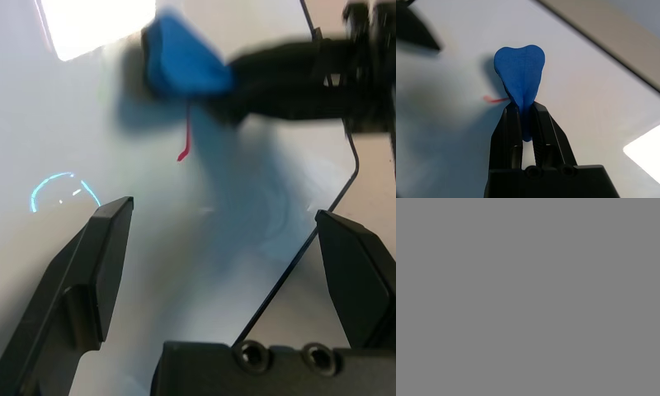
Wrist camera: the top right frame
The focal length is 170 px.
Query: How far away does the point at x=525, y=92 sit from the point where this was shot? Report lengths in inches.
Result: 5.1
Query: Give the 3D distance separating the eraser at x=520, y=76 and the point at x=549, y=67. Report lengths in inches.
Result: 2.1
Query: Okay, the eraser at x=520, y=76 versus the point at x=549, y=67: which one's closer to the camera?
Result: eraser at x=520, y=76
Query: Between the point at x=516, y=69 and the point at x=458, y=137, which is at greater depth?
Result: point at x=458, y=137
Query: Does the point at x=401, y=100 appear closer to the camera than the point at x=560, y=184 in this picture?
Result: nope
